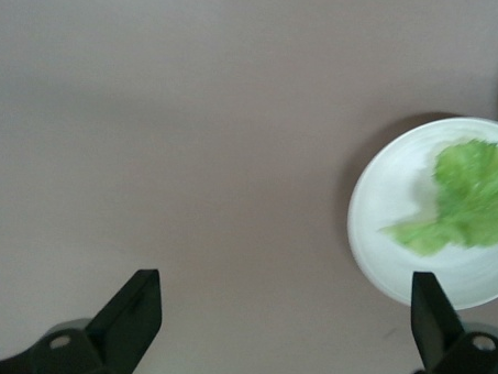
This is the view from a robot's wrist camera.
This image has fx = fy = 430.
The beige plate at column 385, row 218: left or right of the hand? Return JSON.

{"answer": "right"}

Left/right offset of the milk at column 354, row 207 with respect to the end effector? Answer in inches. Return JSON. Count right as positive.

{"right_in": null}

